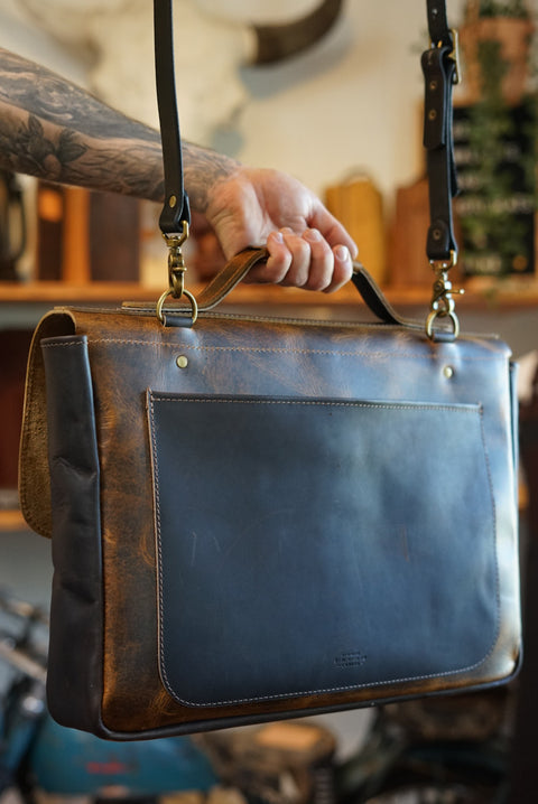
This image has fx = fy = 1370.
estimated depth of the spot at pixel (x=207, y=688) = 96 cm
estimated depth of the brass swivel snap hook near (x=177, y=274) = 98 cm
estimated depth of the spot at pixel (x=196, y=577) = 96 cm
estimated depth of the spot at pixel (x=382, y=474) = 105 cm
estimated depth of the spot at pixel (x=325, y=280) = 106 cm
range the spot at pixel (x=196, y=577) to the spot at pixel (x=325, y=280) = 26 cm
